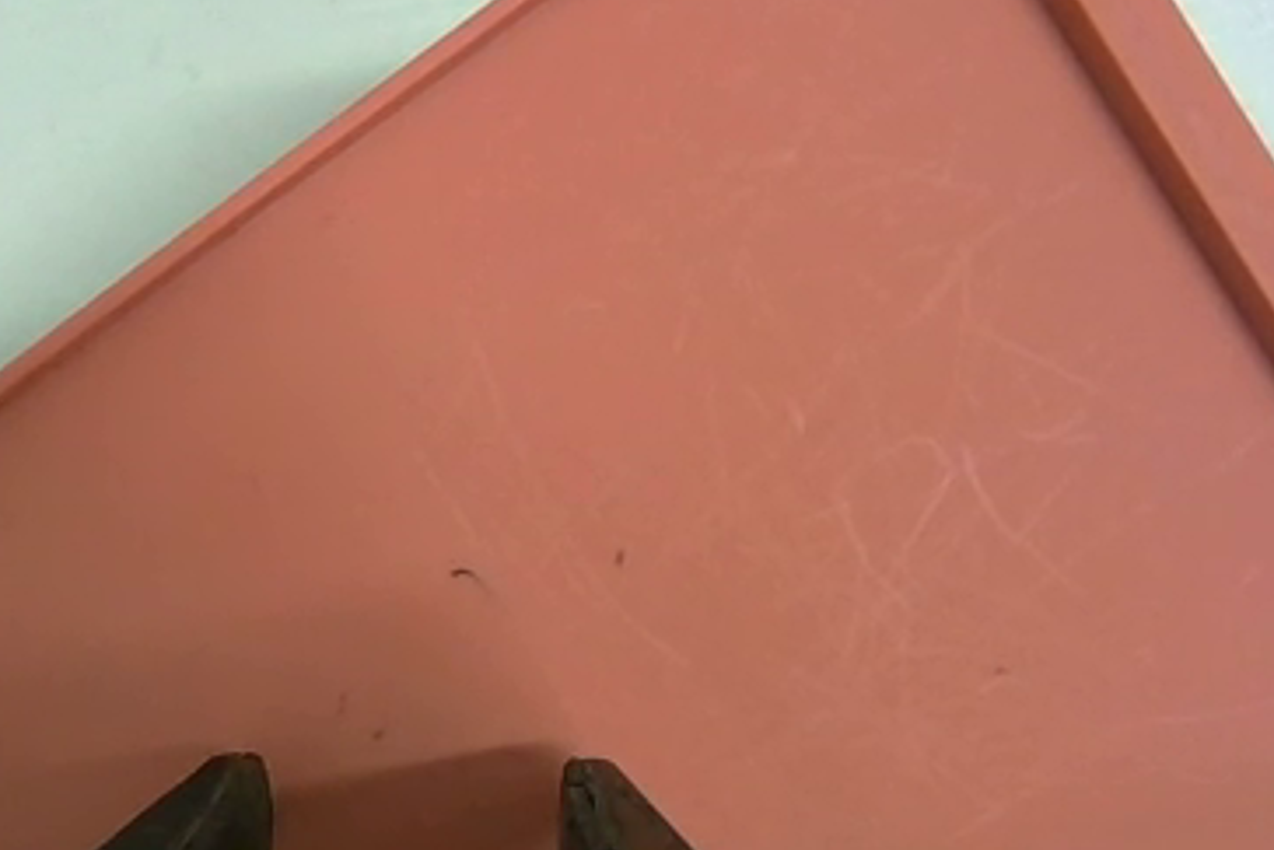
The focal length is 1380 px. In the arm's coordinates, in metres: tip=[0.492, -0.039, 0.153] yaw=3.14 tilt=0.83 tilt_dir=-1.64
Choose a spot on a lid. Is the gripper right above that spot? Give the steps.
Lid: at (813, 386)
Spot straight below the gripper: (402, 771)
Gap right in the image: about 0.045 m
Gap up in the image: about 0.042 m
Image right, in the arm's axes = (cos(yaw), sin(yaw)) = (cos(3.14), sin(3.14)) = (-1.000, 0.002)
Image up, in the arm's axes = (-sin(yaw), cos(yaw)) = (-0.002, -1.000)
Move = gap right * image right + gap up * image up = 0.045 * (-1.000, 0.002) + 0.042 * (-0.002, -1.000) = (-0.045, -0.042) m
Target = tip + move = (0.492, -0.039) + (-0.045, -0.042) = (0.447, -0.081) m
Distance to move = sqrt((-0.045)^2 + (-0.042)^2) = 0.062 m
Lined up (within 0.02 m)? 0.062 >= 0.02, so no
